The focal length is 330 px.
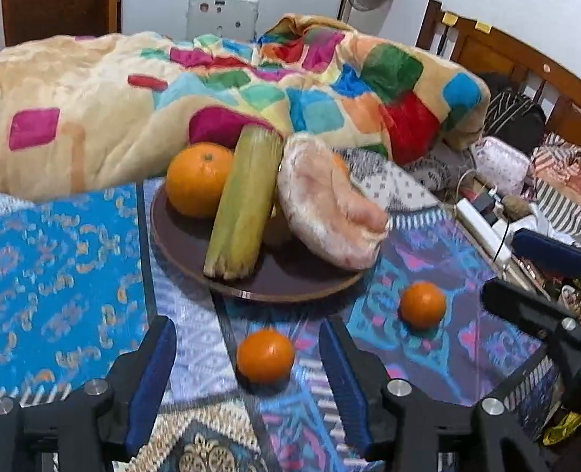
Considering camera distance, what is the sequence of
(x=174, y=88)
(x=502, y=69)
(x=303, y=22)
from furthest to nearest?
1. (x=502, y=69)
2. (x=303, y=22)
3. (x=174, y=88)

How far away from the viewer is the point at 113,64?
0.611 m

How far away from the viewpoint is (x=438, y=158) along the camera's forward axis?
2.412 ft

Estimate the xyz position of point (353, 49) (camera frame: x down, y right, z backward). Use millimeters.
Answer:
(-478, 177, -755)

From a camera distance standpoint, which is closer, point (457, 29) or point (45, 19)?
point (457, 29)

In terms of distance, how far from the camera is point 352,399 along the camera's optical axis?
0.081 metres

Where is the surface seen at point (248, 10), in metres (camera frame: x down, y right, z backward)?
(-1.143, -0.175, -1.394)

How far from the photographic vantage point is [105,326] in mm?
189

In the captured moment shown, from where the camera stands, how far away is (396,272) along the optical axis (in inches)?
10.92

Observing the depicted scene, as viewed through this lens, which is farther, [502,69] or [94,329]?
[502,69]

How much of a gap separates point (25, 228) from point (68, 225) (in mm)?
47

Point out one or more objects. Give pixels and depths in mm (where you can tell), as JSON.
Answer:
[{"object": "thick comforter", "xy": [194, 106], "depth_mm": 452}, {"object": "wooden bed", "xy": [533, 69]}, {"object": "plate", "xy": [286, 277], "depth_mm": 241}, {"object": "loose tangerine", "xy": [266, 363], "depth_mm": 172}]

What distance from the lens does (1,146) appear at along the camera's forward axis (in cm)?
36.8

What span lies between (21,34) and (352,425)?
2.868m

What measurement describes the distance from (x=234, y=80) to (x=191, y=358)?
1.998ft

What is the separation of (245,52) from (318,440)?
1.051m

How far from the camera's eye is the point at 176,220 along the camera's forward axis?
0.262m

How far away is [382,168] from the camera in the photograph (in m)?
0.387
